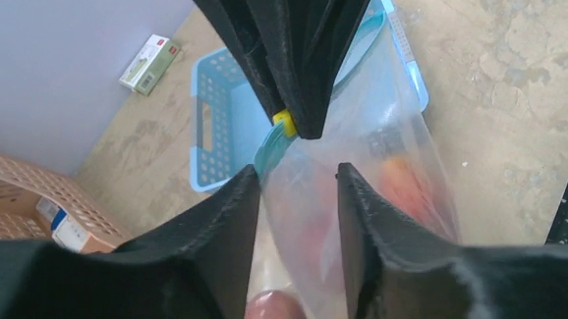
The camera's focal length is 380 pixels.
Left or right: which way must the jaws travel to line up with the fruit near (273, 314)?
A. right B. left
B. left
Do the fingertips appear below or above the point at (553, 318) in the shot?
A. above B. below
A. above
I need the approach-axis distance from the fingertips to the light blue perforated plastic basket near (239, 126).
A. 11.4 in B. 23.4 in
A. 11.4 in
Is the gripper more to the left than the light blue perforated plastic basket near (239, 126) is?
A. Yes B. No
B. No
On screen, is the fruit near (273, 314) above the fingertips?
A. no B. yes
A. no
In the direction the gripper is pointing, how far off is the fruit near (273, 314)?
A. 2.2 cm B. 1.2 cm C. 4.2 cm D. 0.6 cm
A. 2.2 cm
